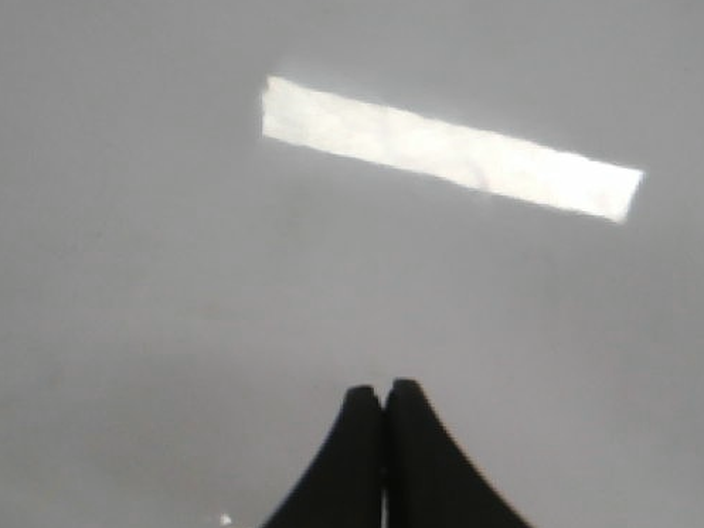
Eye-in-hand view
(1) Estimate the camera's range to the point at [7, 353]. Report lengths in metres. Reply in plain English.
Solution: The distance from the camera to the point at [7, 353] is 0.194 metres.
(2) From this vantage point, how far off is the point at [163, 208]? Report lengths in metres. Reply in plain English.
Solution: The distance from the camera to the point at [163, 208] comes out to 0.208 metres.
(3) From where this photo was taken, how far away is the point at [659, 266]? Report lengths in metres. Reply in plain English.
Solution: The distance from the camera to the point at [659, 266] comes out to 0.211 metres.
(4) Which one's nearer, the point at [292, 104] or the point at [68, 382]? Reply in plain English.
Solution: Of the two, the point at [292, 104] and the point at [68, 382], the one nearest the camera is the point at [68, 382].
